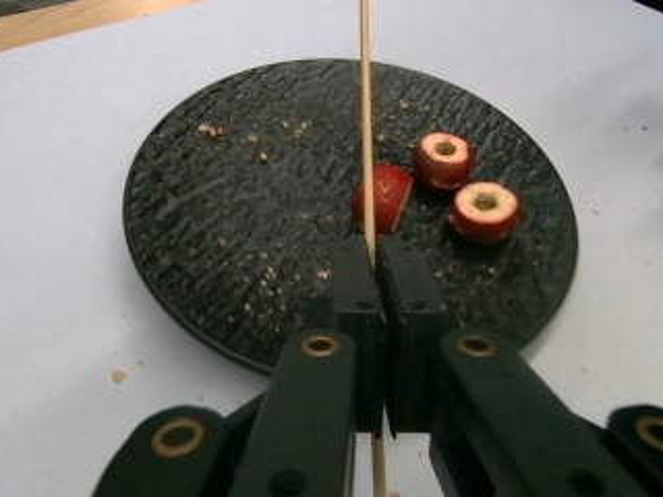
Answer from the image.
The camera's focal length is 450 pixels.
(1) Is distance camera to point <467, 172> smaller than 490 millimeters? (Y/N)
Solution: Y
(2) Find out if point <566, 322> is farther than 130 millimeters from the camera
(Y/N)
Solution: Y
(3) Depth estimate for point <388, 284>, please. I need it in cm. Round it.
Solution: 9 centimeters or so.
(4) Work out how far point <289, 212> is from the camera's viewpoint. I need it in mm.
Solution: Roughly 213 millimeters from the viewpoint.
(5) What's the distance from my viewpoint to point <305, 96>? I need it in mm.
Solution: It's 261 millimeters away.
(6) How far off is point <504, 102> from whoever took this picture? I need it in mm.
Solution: It's about 308 millimeters away.
